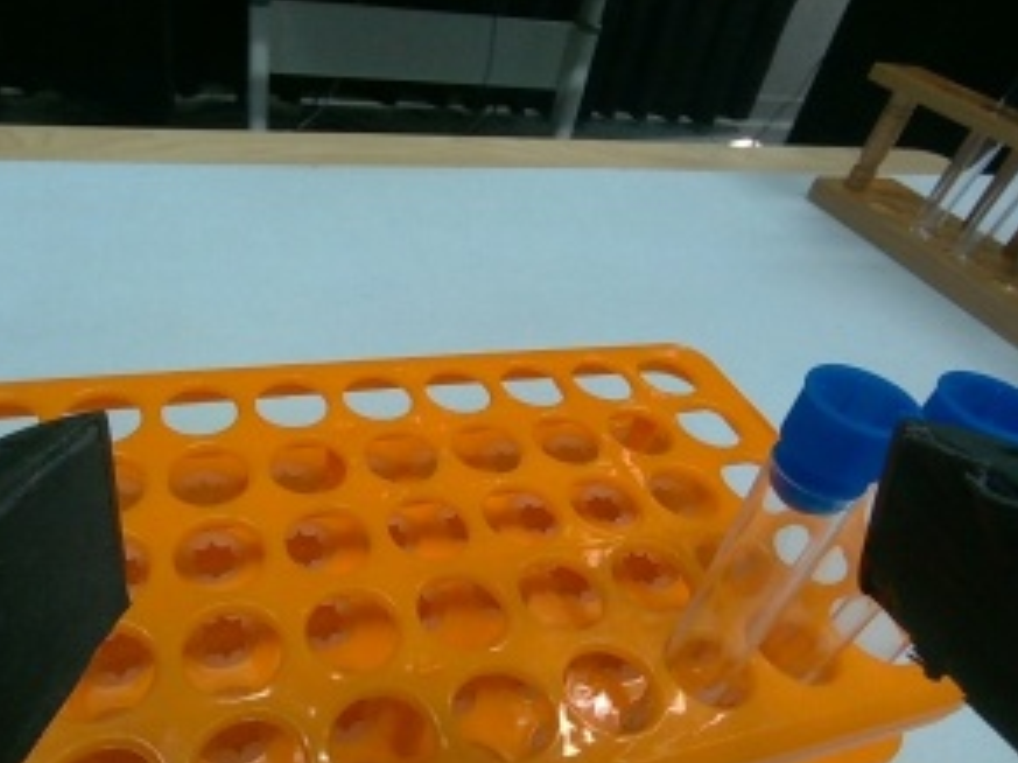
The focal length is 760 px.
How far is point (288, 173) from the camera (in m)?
0.407
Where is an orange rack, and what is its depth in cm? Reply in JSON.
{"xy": [428, 526], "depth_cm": 17.2}
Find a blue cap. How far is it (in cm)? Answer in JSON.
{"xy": [848, 407], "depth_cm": 10.7}
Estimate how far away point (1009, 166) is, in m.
0.422
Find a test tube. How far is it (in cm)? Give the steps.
Location: (823, 463)
Opposite edges: (743, 511), (818, 555)
Size in pixels = sqrt((818 - 743)**2 + (555 - 511)**2) = 87 px
Real size ~ 1.3 cm
Depth = focal length * real size / size in pixels = 760 * 1.3 / 87 = 11.4 cm
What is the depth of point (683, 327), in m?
0.347
